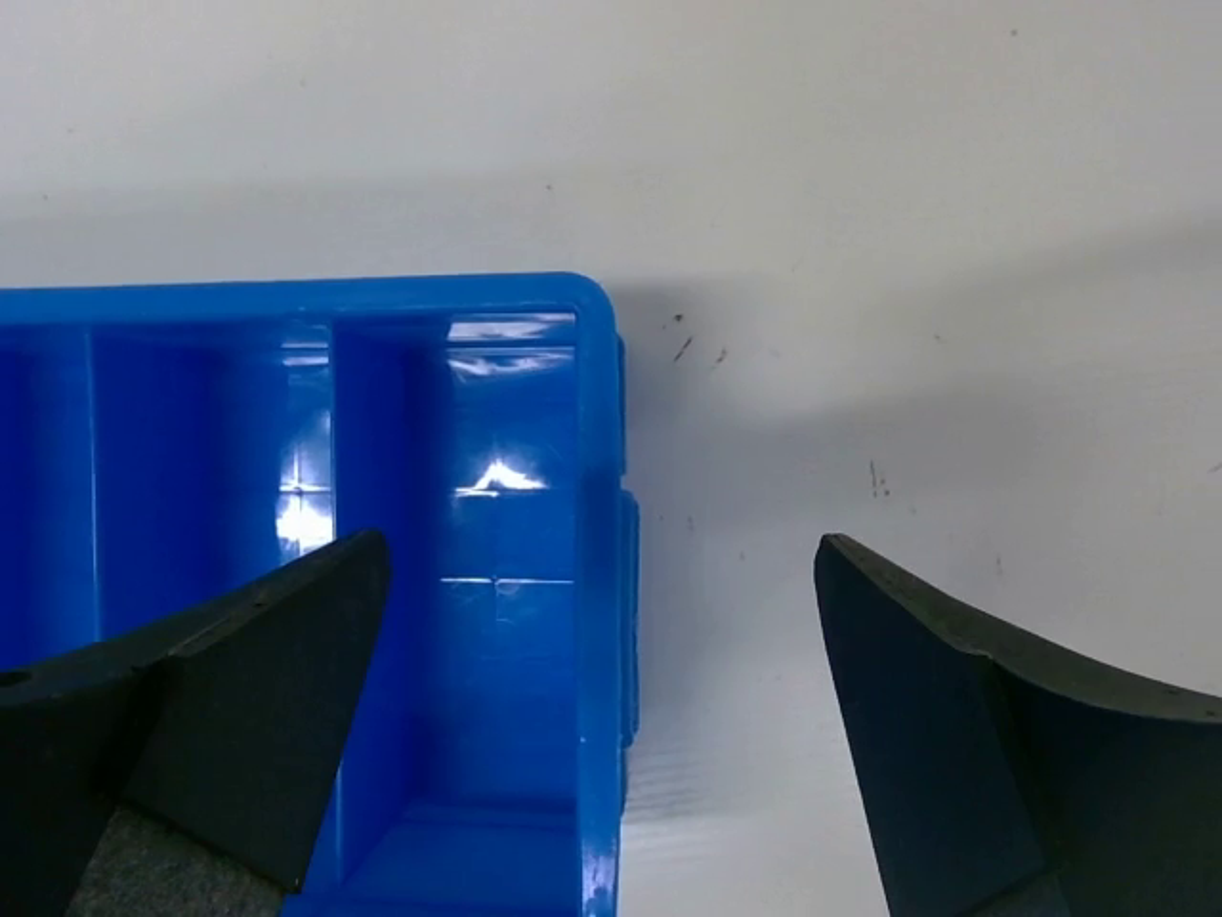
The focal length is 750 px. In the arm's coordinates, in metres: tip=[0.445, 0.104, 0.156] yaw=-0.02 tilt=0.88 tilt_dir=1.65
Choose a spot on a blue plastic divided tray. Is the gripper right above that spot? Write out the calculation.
Blue plastic divided tray: at (197, 434)
Spot straight below the gripper: (658, 505)
Offset right in the image ≈ -0.177 m
Offset up in the image ≈ 0.026 m
Image right, in the arm's axes = (cos(yaw), sin(yaw)) = (cos(-0.02), sin(-0.02)) = (1.000, -0.020)
Image up, in the arm's axes = (-sin(yaw), cos(yaw)) = (0.020, 1.000)
Move = offset right × image right + offset up × image up = -0.177 × (1.000, -0.020) + 0.026 × (0.020, 1.000) = (-0.176, 0.030) m
Target = tip + move = (0.445, 0.104) + (-0.176, 0.030) = (0.269, 0.134) m
Distance to move = √((-0.176)² + 0.030²) = 0.179 m
Lined up (within 0.02 m)? 0.179 ≥ 0.02, so no
